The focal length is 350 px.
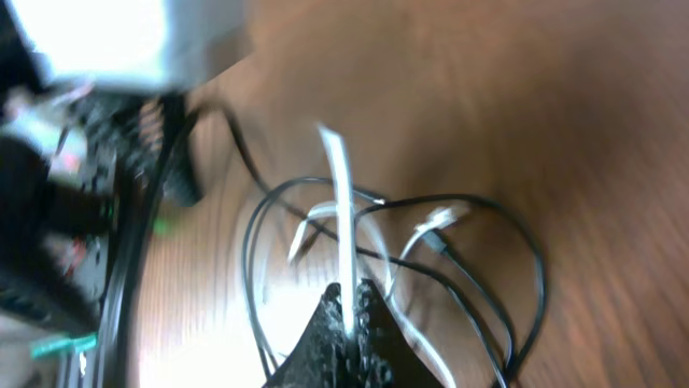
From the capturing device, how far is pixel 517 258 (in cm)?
25.0

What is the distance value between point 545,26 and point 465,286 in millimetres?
240

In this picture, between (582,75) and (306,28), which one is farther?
(306,28)

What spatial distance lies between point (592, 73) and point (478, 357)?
9.32 inches

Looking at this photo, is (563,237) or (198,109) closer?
(563,237)

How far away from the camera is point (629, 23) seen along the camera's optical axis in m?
0.28

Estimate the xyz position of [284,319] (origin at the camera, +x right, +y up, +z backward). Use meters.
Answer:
(-0.049, -0.110, -0.301)

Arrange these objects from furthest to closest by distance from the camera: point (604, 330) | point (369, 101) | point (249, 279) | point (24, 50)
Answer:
point (369, 101), point (249, 279), point (604, 330), point (24, 50)

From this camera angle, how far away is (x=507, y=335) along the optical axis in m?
0.23

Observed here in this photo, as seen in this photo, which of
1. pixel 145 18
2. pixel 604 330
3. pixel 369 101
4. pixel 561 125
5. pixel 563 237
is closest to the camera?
pixel 145 18

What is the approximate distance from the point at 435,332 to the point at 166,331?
0.26 metres

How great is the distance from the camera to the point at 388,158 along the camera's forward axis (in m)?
0.32

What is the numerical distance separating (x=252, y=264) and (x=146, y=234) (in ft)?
0.53

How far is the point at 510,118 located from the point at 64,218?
0.46 metres

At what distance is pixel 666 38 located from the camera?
0.870 feet

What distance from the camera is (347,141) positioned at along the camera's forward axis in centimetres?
34.4

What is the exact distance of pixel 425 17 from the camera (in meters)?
0.36

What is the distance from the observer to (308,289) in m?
0.30

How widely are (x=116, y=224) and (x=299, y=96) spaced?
0.843 ft

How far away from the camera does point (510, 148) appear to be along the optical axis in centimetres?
28.0

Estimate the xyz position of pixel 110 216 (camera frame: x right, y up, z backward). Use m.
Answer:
(-0.268, -0.028, -0.402)

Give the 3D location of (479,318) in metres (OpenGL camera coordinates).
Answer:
(0.097, -0.089, -0.245)

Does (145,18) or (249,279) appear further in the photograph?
(249,279)
